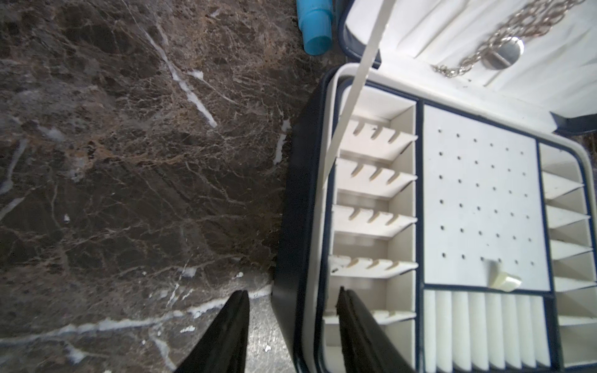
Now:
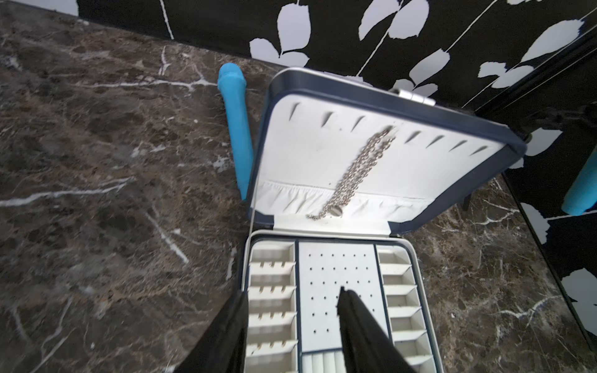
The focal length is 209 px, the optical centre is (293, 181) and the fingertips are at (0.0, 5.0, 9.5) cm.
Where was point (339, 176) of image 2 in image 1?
out of view
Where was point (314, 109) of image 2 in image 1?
out of view
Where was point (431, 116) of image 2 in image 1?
out of view
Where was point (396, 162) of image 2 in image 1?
out of view
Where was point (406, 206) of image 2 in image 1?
out of view
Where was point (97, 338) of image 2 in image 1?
[74, 210]
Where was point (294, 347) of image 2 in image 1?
[406, 274]
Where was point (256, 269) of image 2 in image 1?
[347, 135]
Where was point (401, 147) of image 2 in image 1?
out of view
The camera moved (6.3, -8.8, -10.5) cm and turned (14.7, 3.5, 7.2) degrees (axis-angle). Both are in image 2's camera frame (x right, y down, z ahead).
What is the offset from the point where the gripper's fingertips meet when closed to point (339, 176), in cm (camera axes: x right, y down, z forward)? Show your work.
In image 1: out of view, so can't triangulate
Depth ≈ 22.2 cm
Right of the camera ≈ 5.0 cm
Down from the camera ≈ -0.4 cm
Offset = (right, down, depth) − fingertips = (5.0, -0.4, 22.2) − (0.0, 5.0, 9.5) = (5.0, -5.4, 12.7) cm
Would closing now pinch that exact spot? no
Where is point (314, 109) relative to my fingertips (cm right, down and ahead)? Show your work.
In image 1: out of view, so can't triangulate
Depth ≈ 15.7 cm
Right of the camera ≈ 1.6 cm
Down from the camera ≈ -5.0 cm
Offset = (right, down, depth) − fingertips = (1.6, -5.0, 15.7) − (0.0, 5.0, 9.5) = (1.6, -10.0, 6.2) cm
Would closing now pinch that exact spot? no
